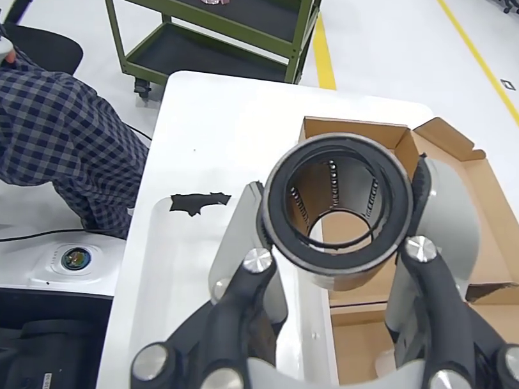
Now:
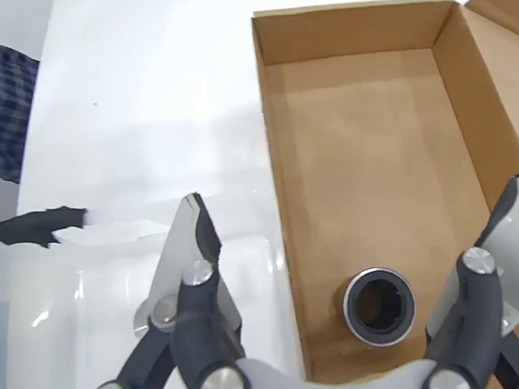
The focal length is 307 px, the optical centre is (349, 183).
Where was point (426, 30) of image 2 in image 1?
[392, 140]
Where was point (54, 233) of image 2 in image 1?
[200, 208]
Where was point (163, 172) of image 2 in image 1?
[234, 195]
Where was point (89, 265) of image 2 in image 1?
[183, 242]
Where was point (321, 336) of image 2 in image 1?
hidden
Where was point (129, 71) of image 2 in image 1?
[216, 135]
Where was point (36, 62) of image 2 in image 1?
[116, 114]
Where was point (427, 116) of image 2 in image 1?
hidden
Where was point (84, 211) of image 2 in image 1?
[229, 197]
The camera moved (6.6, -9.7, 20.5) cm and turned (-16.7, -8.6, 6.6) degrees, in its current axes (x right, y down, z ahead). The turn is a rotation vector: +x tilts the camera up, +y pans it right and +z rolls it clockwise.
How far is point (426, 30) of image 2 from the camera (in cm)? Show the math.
Same point in image 1: (392, 140)
Lens distortion: small
With the camera's turn undone = (392, 140) rotated by (16.7, 8.6, -6.6) degrees = (435, 30)
Disparity in x = 435 - 426 = 9 px, too small to triangulate
Estimated depth ≈ 33.6 cm
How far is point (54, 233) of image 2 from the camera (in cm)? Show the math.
Same point in image 1: (200, 208)
Lens distortion: too large to triangulate
Estimated depth ≈ 19.2 cm
